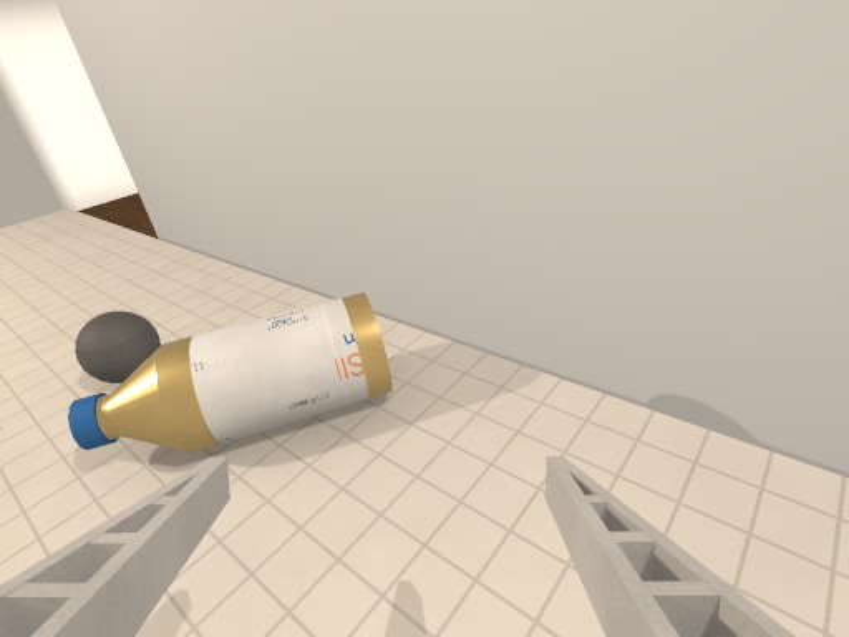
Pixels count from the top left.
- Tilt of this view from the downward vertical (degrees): 59°
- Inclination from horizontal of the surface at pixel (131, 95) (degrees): 90°
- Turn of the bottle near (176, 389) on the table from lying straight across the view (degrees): 18°
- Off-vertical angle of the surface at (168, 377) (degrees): 55°
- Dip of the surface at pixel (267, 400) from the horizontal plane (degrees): 84°
